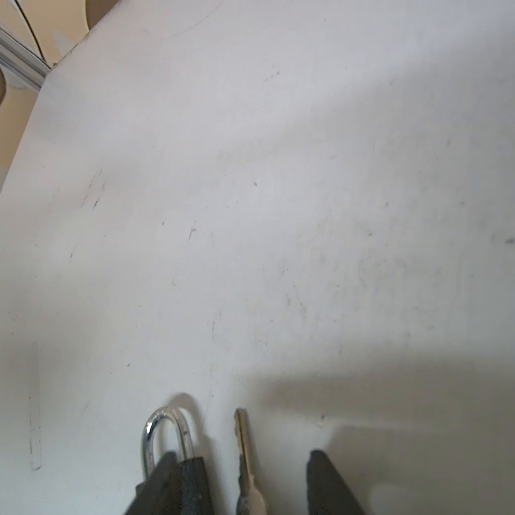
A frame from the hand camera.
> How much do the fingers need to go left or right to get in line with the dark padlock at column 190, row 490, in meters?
Left: 0.018 m
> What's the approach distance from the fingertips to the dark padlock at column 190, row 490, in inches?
0.4 in
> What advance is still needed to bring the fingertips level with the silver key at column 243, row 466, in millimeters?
13 mm
